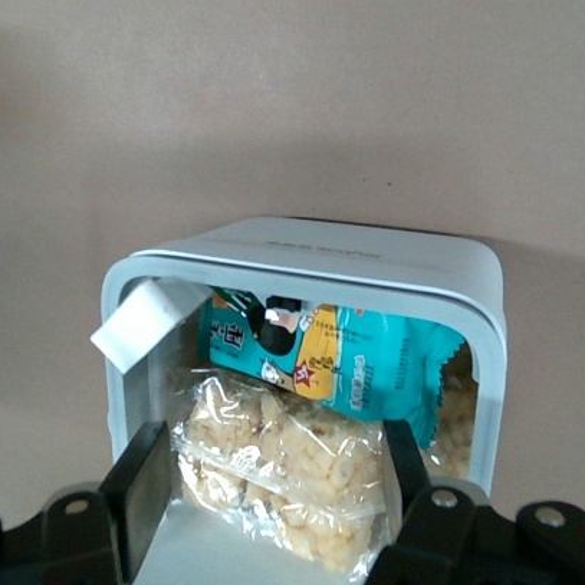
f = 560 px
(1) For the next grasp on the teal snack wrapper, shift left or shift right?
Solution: right
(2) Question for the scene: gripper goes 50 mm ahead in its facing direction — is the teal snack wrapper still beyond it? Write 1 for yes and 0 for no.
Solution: 0
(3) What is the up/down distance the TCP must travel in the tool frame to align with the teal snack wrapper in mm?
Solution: up by 14 mm
